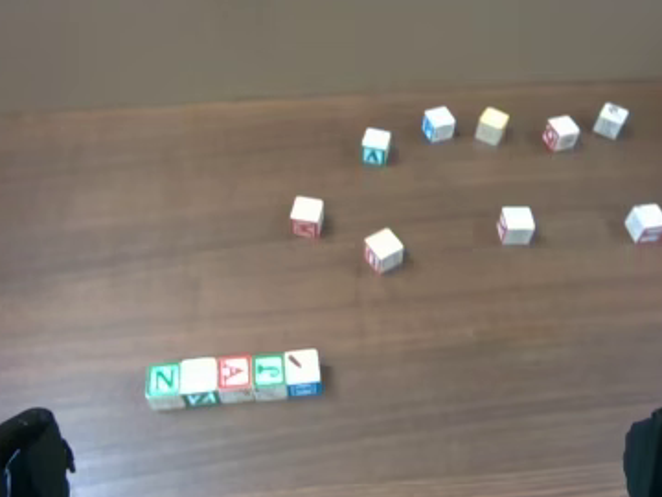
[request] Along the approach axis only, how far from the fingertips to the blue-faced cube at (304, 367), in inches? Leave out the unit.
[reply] 13.7
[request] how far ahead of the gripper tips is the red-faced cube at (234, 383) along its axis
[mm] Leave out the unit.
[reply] 333
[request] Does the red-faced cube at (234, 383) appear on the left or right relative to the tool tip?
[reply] left
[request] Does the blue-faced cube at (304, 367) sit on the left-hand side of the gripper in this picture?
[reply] Yes.
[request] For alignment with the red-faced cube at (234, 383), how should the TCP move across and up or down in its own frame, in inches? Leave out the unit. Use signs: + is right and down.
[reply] (-4.1, 10.8)
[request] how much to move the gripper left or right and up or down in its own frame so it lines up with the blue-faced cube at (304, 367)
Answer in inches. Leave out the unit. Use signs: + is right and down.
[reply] (-1.8, 10.6)
